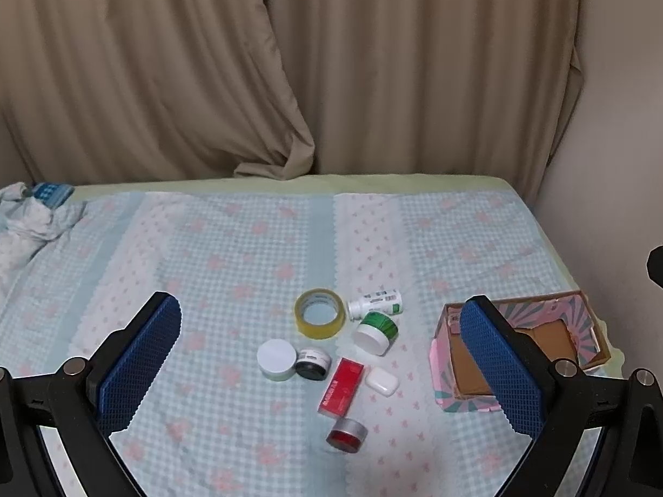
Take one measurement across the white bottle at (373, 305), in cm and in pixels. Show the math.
Physical span ≈ 10.6 cm
Endpoints: (347, 309), (402, 301)
Apparent span = sqrt((402 - 347)^2 + (309 - 301)^2) = 56 px
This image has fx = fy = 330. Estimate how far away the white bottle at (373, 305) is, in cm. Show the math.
Depth = focal length * physical span / apparent span = 330 * 10.6 / 56 = 62.5 cm
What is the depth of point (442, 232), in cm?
79.9
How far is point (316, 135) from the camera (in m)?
1.000
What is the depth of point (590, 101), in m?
0.705
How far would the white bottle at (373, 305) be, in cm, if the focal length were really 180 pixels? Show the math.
Depth = focal length * physical span / apparent span = 180 * 10.6 / 56 = 34.1 cm
